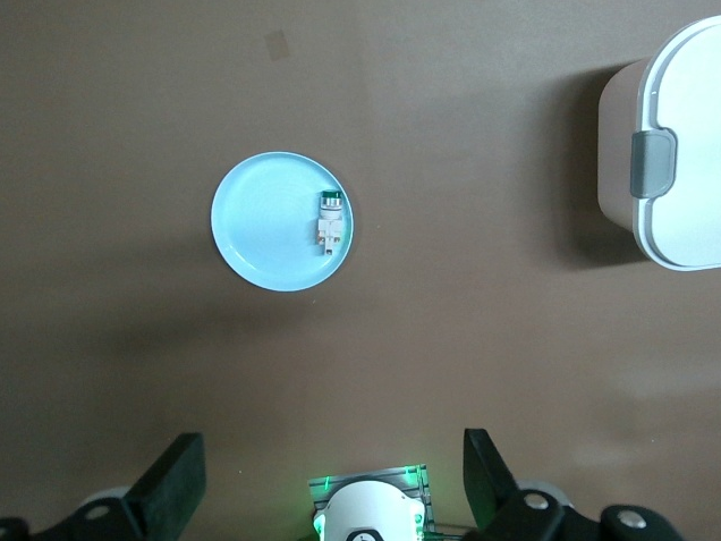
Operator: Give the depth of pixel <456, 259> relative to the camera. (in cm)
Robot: 60.6 centimetres
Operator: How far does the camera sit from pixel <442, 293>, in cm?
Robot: 62.0 centimetres
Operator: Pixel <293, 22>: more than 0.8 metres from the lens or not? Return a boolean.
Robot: false
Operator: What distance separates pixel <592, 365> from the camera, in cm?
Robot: 65.4 centimetres
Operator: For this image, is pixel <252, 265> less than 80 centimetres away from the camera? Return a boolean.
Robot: true
